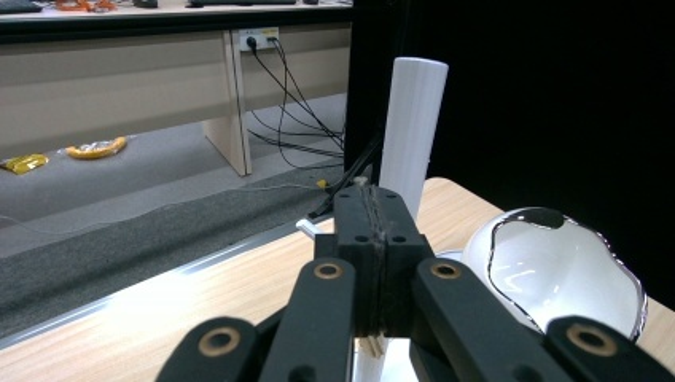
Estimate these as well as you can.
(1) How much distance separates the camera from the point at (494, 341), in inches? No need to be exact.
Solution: 2 inches
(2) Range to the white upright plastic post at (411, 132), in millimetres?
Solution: 134 millimetres
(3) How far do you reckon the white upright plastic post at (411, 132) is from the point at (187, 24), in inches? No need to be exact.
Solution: 34 inches
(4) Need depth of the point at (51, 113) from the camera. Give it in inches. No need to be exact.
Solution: 42 inches
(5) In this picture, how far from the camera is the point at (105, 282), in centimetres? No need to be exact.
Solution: 111 centimetres
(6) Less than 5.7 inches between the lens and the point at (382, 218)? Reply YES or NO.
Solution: YES
